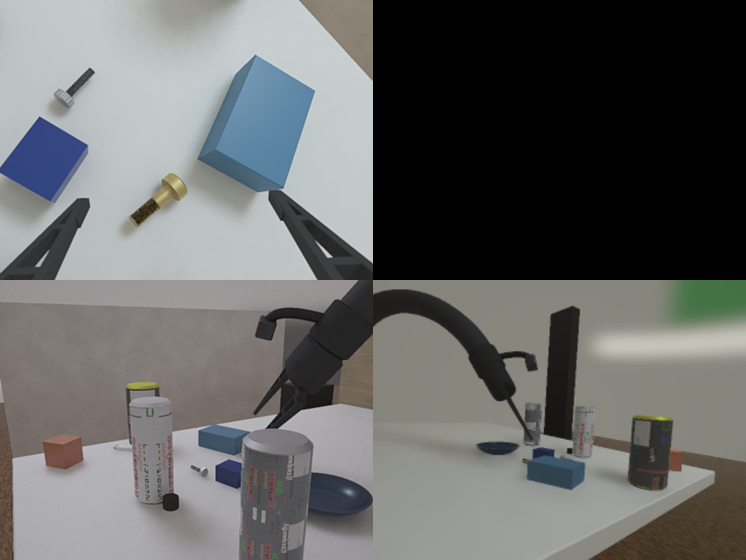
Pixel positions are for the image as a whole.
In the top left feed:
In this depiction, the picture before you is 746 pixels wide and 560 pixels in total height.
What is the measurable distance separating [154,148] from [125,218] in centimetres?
5.4

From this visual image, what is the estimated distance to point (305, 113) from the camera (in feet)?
0.74

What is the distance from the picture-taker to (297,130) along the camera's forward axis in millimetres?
218

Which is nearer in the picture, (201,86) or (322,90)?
(201,86)

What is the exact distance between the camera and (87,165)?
198mm

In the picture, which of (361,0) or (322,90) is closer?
(322,90)

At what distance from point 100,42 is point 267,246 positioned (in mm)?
200

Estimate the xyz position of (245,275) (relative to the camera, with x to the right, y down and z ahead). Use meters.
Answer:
(0.042, 0.097, 0.214)

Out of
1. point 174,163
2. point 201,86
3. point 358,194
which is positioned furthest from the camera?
point 358,194

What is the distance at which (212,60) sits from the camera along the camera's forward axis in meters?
0.25

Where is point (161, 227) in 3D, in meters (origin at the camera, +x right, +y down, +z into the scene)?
(-0.018, 0.061, 0.204)

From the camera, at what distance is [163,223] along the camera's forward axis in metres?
0.20

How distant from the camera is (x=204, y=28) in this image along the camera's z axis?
25.7 cm

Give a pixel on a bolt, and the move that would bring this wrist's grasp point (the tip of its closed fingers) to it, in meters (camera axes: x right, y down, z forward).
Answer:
(160, 198), offset (-0.013, 0.009, 0.047)

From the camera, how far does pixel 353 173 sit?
10.54 inches

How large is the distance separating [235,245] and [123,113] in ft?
0.41

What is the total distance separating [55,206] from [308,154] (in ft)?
0.67

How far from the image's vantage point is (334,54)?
29.7 cm

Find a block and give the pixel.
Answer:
[45,159]
